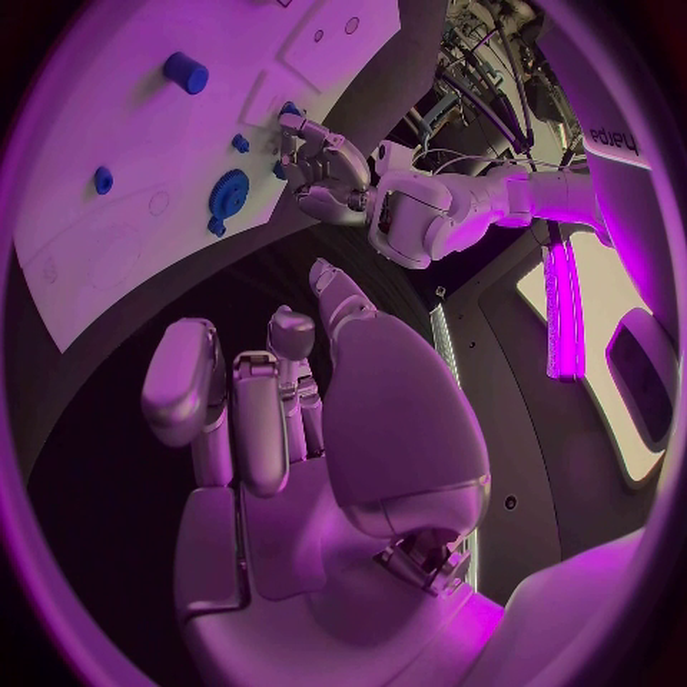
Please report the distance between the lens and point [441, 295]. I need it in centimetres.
265.3 centimetres.

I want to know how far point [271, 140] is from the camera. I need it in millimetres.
195 millimetres.

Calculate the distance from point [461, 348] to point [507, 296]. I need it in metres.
0.780 metres.

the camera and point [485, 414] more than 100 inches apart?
No.

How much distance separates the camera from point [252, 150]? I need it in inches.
7.3 inches.

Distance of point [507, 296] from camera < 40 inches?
No.

